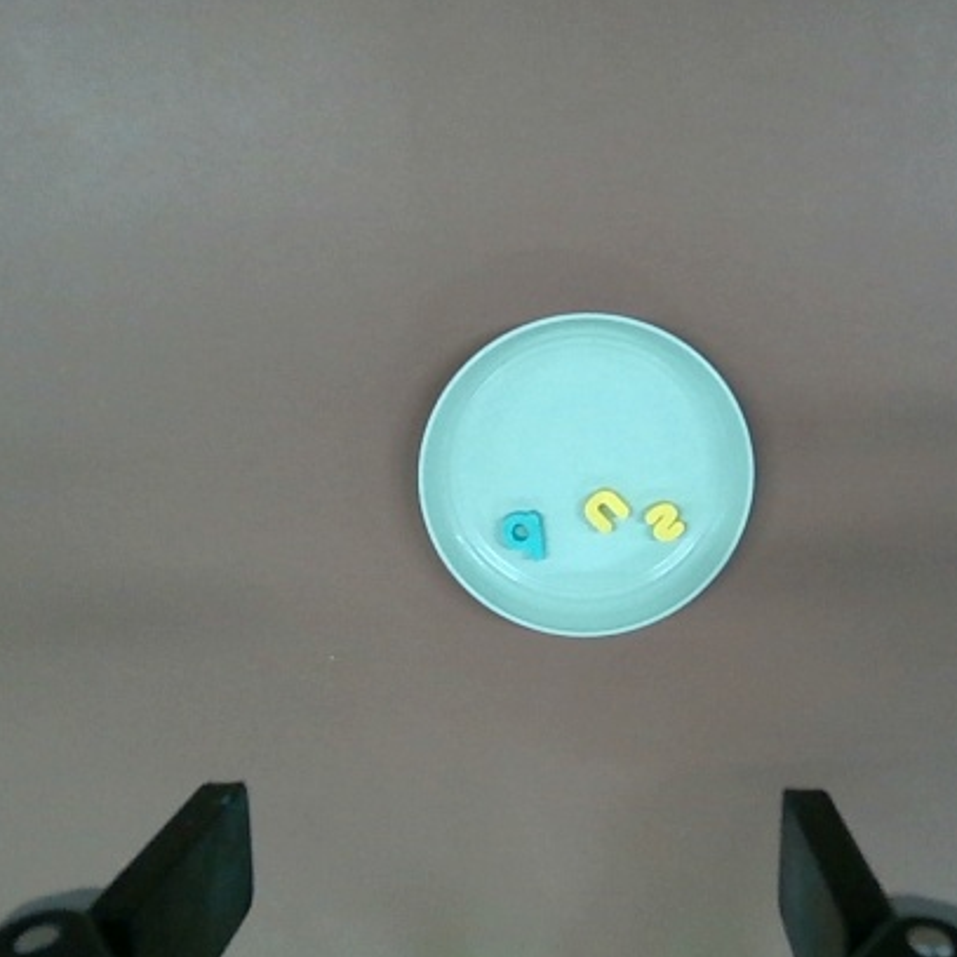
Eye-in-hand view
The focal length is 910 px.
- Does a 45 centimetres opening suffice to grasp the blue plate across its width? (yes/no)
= yes
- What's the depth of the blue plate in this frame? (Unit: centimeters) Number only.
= 54.9
